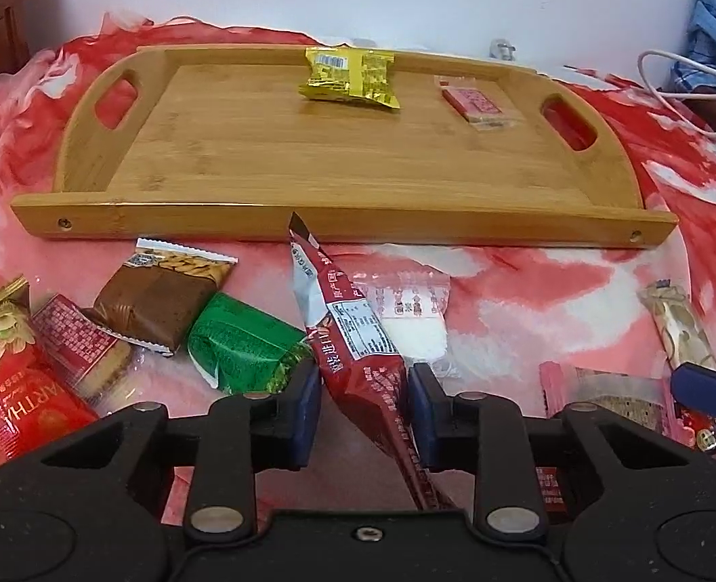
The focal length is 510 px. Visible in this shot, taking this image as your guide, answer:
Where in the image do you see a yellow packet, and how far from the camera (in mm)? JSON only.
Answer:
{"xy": [351, 78], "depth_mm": 363}

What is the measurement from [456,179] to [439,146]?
1.66 inches

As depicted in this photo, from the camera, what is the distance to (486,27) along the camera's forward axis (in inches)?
24.18

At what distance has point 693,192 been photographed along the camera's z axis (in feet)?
1.177

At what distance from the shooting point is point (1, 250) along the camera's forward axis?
0.774 feet

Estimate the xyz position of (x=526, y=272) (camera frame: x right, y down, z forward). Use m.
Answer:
(0.088, -0.009, 0.255)

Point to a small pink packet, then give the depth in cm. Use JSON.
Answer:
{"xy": [477, 104], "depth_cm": 37.6}

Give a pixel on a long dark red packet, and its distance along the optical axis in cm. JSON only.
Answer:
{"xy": [351, 326], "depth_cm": 16.3}

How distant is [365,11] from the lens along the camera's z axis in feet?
1.942

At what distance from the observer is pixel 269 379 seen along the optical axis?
7.05 inches

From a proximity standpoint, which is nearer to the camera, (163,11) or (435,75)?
(435,75)

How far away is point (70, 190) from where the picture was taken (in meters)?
0.235

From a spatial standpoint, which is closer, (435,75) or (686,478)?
(686,478)

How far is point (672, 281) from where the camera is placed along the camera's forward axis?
0.249 metres

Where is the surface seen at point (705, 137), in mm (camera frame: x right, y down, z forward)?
(446, -188, 515)

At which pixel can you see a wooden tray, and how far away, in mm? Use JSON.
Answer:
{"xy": [345, 224], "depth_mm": 246}

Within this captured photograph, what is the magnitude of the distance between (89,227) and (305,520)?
0.222 metres

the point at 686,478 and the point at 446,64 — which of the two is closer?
the point at 686,478

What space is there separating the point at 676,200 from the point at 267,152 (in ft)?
1.002

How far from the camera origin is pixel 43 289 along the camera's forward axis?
0.715 ft

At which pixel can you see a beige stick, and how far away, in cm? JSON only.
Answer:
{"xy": [683, 326], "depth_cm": 22.3}

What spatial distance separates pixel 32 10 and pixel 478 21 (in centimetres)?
63.5
